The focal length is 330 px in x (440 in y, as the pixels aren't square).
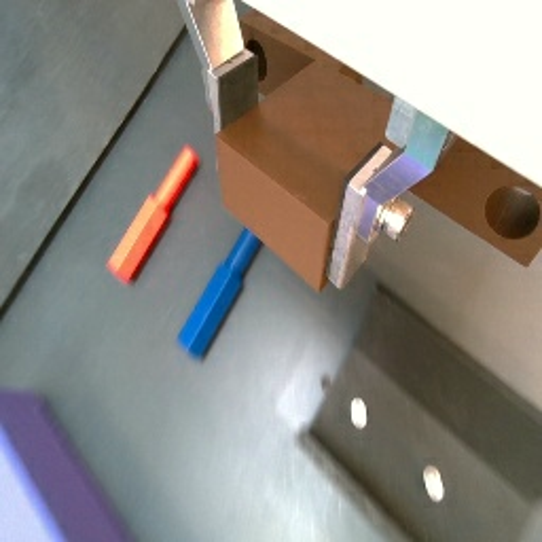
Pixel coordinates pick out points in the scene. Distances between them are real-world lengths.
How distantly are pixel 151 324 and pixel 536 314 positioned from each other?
0.277 metres

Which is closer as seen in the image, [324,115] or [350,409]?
[324,115]

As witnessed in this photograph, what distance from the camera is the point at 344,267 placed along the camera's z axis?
0.133m

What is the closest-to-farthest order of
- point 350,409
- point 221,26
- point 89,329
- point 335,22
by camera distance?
point 335,22
point 221,26
point 350,409
point 89,329

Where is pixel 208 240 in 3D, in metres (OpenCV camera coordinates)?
(-0.047, -0.021, 0.281)

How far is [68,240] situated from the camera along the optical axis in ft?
1.040

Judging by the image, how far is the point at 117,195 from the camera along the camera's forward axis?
0.316m

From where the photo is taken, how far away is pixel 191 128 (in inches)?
12.43

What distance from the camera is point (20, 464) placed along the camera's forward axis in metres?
0.213

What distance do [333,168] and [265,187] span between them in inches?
1.16

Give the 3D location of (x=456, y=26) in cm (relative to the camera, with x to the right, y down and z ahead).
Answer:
(3.4, -3.2, 5.7)

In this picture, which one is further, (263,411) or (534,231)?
(263,411)

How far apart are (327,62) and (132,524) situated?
266 millimetres

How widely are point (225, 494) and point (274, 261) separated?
0.431ft

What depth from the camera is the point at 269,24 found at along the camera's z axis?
210 millimetres

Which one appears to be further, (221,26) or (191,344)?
(191,344)

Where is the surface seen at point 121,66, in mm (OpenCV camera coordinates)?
(-140, -152, 321)

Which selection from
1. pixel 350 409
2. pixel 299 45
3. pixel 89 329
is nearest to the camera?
pixel 299 45

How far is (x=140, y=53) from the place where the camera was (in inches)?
12.88

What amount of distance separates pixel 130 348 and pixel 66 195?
0.137 meters

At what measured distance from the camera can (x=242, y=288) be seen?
26.3 cm

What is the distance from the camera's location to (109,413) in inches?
10.36

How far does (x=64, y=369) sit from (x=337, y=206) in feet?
0.871
